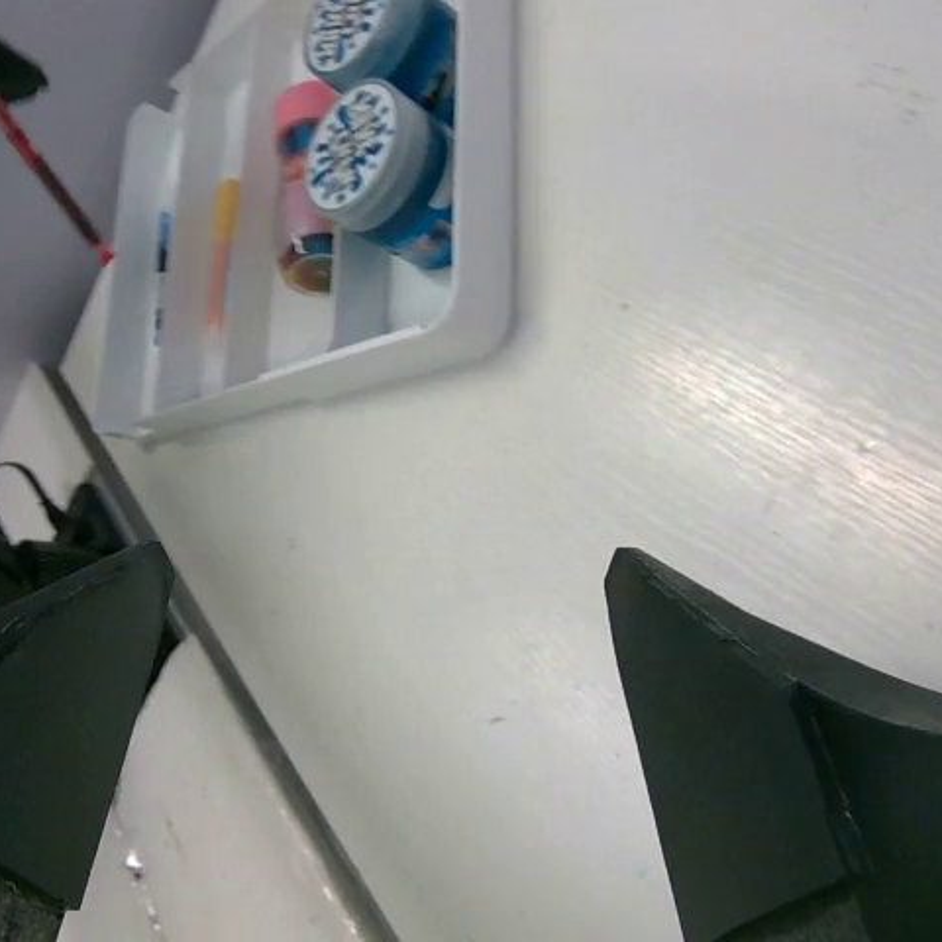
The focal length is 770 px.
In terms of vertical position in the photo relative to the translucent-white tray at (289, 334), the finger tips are further down.
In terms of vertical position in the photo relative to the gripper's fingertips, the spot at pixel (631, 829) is further down.
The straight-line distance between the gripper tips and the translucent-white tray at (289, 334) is 338 mm.
